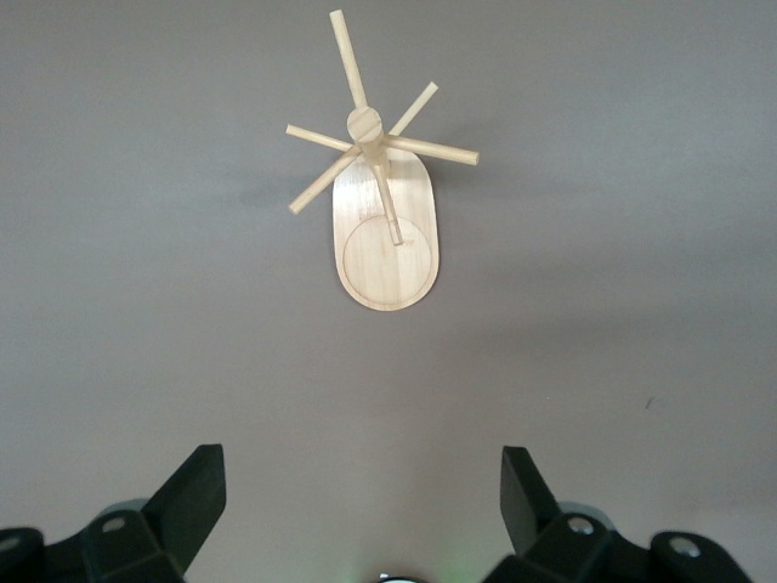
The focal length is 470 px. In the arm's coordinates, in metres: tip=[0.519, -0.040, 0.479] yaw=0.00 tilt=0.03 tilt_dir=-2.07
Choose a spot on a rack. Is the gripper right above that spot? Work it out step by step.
Rack: at (383, 194)
Spot straight below the gripper: (390, 301)
Gap right in the image ≈ -0.001 m
Gap up in the image ≈ 0.126 m
Image right, in the arm's axes = (cos(yaw), sin(yaw)) = (cos(0.00), sin(0.00)) = (1.000, 0.000)
Image up, in the arm's axes = (-sin(yaw), cos(yaw)) = (0.000, 1.000)
Move = gap right × image right + gap up × image up = -0.001 × (1.000, 0.000) + 0.126 × (0.000, 1.000) = (-0.001, 0.126) m
New position = tip + move = (0.519, -0.040) + (-0.001, 0.126) = (0.518, 0.086) m
Length of the move = √((-0.001)² + 0.126²) = 0.126 m
Lined up (within 0.02 m)? 0.126 ≥ 0.02, so no
